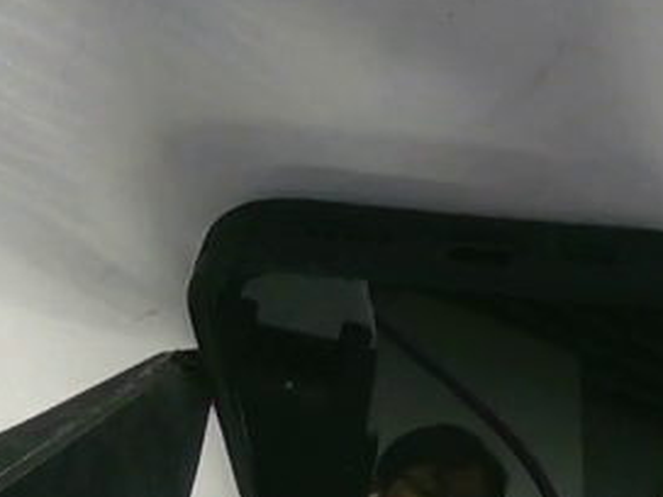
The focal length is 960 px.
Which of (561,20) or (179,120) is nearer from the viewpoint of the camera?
(561,20)

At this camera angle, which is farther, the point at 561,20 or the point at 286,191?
the point at 286,191

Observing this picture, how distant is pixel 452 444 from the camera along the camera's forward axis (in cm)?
15.2

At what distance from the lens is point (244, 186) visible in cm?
13.2

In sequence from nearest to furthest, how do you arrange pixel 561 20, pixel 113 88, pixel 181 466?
pixel 561 20 → pixel 113 88 → pixel 181 466

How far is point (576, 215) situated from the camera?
0.410 feet

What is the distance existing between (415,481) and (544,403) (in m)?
0.032

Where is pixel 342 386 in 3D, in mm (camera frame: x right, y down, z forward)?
(2, 21, 145)

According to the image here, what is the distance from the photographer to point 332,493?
16.9cm

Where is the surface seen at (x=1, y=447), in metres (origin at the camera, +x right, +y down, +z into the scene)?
(-0.035, 0.022, 0.110)

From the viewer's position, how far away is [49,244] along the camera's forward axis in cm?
14.9

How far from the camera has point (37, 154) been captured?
13.4 cm

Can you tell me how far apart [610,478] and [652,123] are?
69 mm

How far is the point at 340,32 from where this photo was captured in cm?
10.9

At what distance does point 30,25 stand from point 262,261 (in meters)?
0.039

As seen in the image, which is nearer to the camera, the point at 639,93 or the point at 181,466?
the point at 639,93

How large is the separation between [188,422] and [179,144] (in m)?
0.044

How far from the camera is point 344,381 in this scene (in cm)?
14.3

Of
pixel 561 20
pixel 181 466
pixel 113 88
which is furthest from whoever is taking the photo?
pixel 181 466

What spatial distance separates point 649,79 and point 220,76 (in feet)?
0.165

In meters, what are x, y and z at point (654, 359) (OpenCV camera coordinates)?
(0.045, 0.015, 0.129)

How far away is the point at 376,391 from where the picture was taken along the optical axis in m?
0.144
